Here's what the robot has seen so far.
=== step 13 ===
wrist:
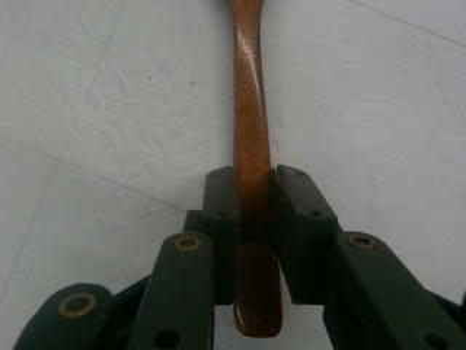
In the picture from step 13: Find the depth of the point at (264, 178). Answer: It's about 9.1 cm away.
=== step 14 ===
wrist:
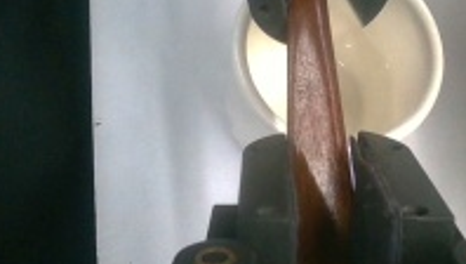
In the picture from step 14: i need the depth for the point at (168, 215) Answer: Somewhere near 20.5 cm.
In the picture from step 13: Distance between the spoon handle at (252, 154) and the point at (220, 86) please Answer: roughly 3.6 cm
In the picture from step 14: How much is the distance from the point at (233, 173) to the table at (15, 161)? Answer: 8.6 cm
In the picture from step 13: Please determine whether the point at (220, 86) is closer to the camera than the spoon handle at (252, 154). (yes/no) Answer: no
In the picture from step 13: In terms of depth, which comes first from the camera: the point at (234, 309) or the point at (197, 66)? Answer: That's the point at (234, 309).
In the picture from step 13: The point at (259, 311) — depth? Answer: 9.0 cm or so.
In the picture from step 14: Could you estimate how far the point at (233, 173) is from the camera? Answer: The depth is 21.0 cm.
